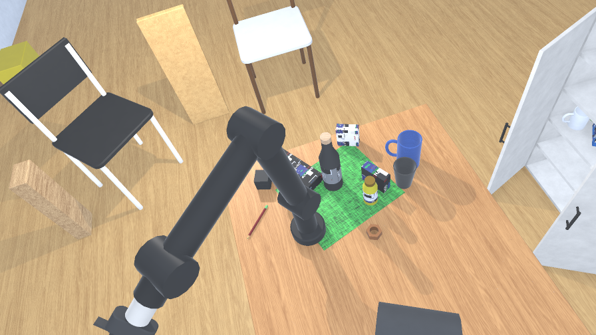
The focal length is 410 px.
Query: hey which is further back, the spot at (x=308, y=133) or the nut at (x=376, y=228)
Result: spot at (x=308, y=133)
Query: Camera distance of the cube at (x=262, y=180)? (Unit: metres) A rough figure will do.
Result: 1.3
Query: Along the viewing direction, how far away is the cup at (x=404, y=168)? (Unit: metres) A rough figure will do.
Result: 1.2
